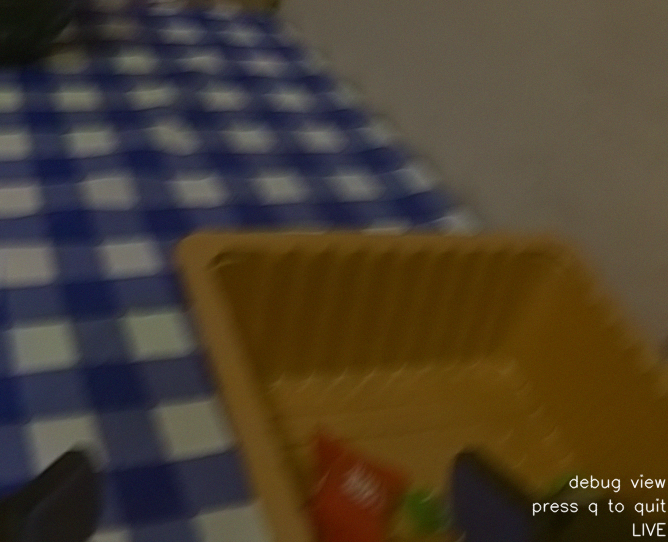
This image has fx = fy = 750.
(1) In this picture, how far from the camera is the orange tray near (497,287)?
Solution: ~36.7 centimeters.
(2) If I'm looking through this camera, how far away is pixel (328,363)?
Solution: ~34.3 centimeters.
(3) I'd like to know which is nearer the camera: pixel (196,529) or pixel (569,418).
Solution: Pixel (196,529).
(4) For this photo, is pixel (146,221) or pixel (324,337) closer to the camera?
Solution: Pixel (324,337).
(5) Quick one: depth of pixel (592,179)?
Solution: ~41.3 centimeters.
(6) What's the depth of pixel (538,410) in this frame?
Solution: ~37.0 centimeters.
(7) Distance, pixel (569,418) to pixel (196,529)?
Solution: ~19.2 centimeters.
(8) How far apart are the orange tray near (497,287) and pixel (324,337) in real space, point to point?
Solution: ~9.4 centimeters.
